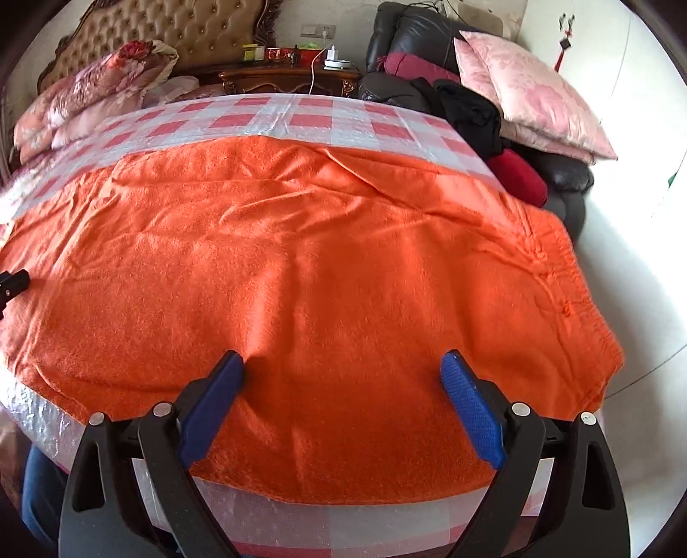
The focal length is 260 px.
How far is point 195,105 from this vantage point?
0.34 meters

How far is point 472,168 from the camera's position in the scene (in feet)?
0.95

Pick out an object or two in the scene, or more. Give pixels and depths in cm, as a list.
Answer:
- elastic waistband (563,296): 14.0 cm

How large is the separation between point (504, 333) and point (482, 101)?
0.74 meters

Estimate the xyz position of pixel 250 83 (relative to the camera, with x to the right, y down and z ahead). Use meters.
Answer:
(-0.368, -0.776, 0.753)

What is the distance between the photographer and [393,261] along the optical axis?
14.6 cm

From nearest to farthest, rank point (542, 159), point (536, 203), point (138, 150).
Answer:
point (138, 150)
point (536, 203)
point (542, 159)

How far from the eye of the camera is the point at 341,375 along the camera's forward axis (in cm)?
10.7

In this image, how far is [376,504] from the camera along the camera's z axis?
0.261 ft

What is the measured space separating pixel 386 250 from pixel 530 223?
12.7 cm

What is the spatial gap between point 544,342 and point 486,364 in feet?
0.16

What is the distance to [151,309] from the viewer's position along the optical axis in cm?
11.6

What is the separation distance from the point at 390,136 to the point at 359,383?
1.011ft

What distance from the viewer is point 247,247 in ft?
0.47

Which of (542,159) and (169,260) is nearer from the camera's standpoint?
(169,260)

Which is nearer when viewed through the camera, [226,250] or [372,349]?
[372,349]

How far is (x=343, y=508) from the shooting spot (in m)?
0.08

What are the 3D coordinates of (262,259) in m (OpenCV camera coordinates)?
(-0.045, -0.014, 0.137)
